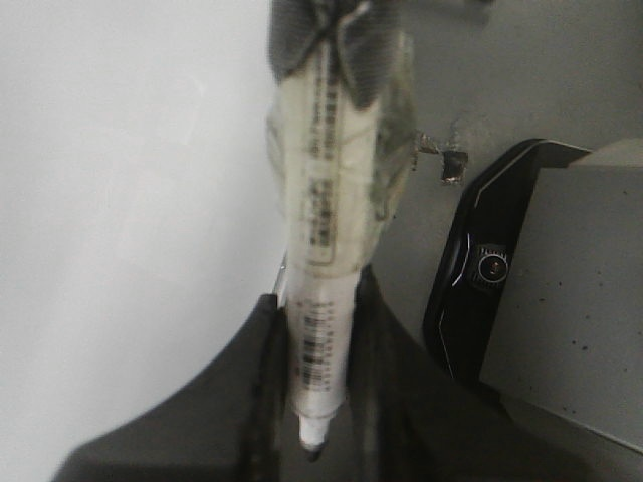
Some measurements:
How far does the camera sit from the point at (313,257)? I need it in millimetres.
101mm or so.

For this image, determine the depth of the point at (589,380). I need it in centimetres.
It's 58.3cm away.

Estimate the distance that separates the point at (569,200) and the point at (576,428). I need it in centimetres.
Around 31.6cm.

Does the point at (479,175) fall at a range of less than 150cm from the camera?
yes

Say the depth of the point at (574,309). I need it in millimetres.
Somewhere near 644mm.

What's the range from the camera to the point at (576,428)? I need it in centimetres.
It's 59.1cm away.

